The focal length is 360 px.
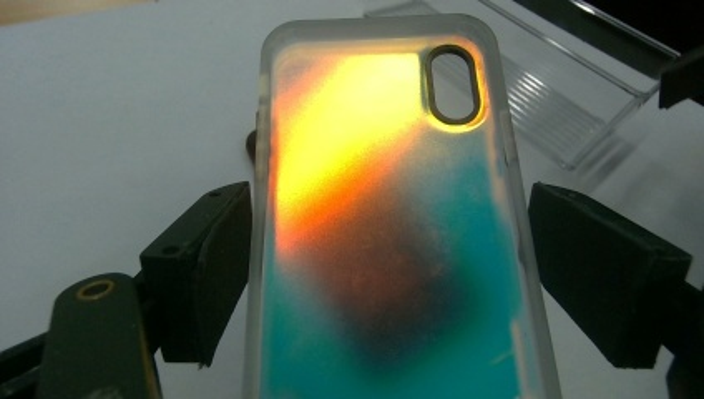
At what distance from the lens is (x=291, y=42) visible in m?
0.10

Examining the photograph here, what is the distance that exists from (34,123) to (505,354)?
0.28 metres

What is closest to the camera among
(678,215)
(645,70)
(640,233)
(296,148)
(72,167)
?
(640,233)

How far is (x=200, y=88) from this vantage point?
0.858 ft

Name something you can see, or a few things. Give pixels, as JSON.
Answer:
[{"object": "see-through phone case", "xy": [374, 150]}]

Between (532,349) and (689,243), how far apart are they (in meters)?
0.27

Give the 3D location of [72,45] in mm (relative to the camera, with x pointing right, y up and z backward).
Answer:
(-207, 114, -264)

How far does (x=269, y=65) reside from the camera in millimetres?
99

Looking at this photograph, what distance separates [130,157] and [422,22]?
19.2cm

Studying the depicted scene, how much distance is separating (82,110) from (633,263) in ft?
0.94

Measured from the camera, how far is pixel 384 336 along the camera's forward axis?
0.08 meters

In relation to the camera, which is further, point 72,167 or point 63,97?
point 63,97

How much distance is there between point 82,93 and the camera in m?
0.24

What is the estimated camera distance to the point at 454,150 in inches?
3.55

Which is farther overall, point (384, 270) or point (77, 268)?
point (77, 268)

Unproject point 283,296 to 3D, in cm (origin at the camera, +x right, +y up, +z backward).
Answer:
(-1.6, -2.3, -8.4)

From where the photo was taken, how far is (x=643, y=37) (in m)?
0.29

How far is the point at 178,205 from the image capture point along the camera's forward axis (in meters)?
0.20
